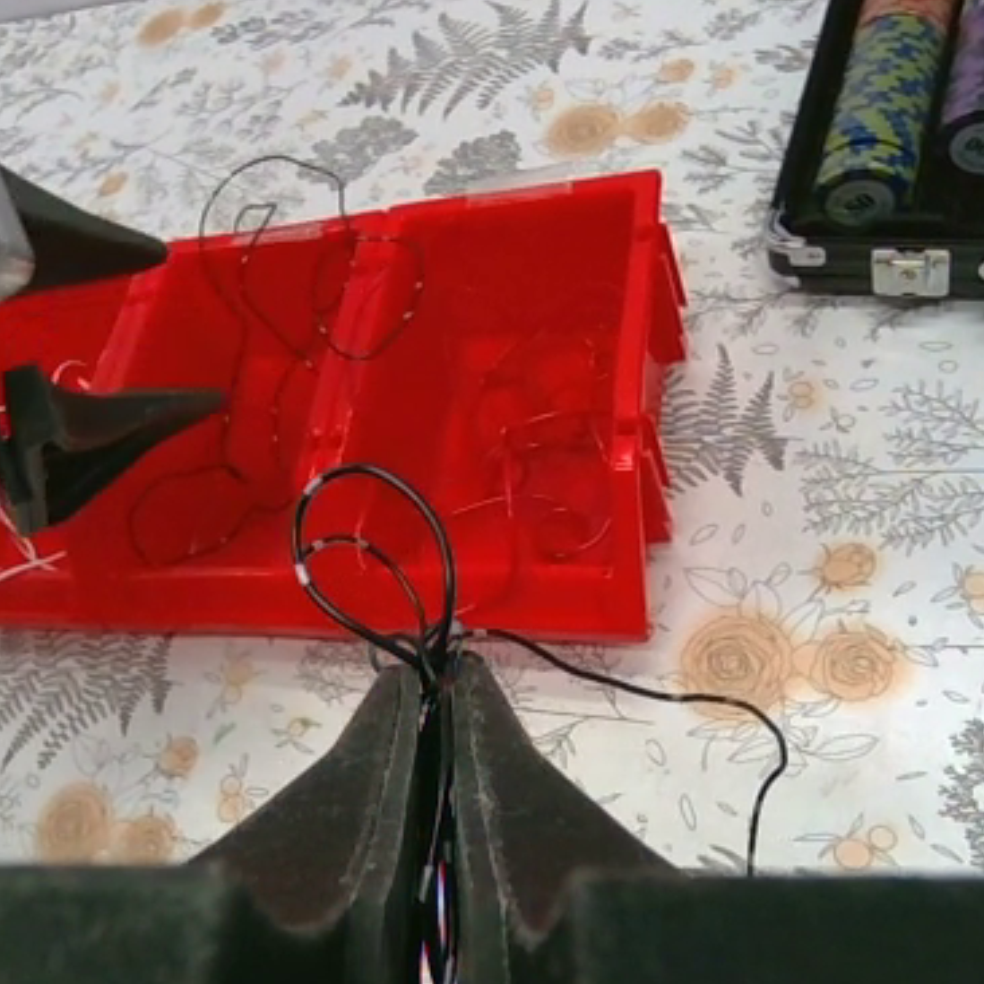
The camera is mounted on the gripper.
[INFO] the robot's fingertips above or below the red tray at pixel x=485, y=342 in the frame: below
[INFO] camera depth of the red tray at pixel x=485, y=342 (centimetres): 50
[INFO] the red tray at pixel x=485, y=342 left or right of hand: right
